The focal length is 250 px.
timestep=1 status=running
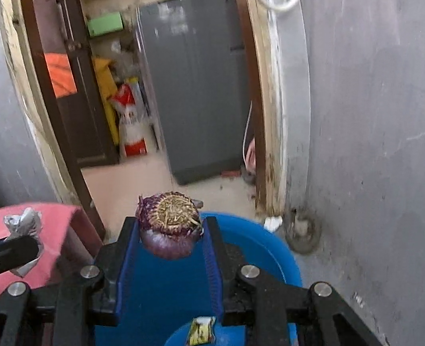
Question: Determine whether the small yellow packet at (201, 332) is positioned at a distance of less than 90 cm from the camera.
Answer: Yes

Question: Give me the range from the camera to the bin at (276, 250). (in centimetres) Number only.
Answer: 27.4

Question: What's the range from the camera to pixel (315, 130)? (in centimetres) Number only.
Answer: 72.9

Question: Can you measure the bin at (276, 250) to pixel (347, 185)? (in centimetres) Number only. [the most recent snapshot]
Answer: 46.4

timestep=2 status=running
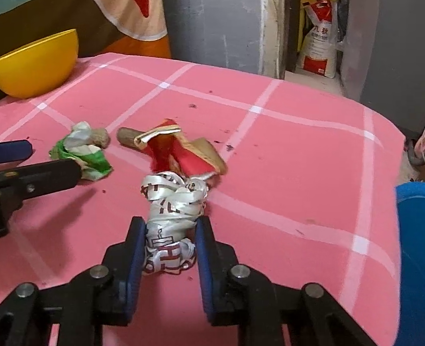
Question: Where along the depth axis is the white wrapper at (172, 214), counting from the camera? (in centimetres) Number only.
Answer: 11.1

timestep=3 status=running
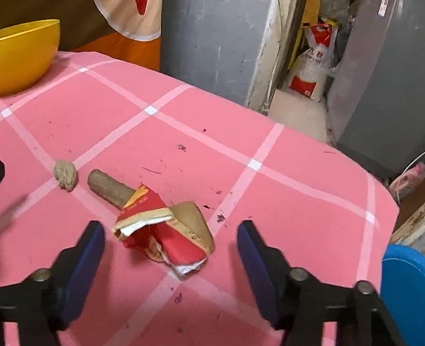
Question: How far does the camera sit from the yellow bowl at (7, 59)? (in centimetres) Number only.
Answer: 15.1

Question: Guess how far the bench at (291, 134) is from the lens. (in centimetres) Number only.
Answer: 23.0

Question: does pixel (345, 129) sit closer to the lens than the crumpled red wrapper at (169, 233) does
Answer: No

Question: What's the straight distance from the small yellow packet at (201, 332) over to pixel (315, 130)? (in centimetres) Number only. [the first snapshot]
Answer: 64.4

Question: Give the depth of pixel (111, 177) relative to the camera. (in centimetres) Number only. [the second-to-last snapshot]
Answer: 16.3

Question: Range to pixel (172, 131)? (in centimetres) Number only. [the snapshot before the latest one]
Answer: 14.1

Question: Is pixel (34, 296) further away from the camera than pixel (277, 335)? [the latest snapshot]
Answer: No

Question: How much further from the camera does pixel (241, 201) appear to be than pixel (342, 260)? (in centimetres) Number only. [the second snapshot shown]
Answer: 4.2

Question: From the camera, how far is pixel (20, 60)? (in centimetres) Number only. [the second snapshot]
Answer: 19.0

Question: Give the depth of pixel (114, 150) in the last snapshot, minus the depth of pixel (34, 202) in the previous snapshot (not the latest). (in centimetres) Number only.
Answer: 3.5

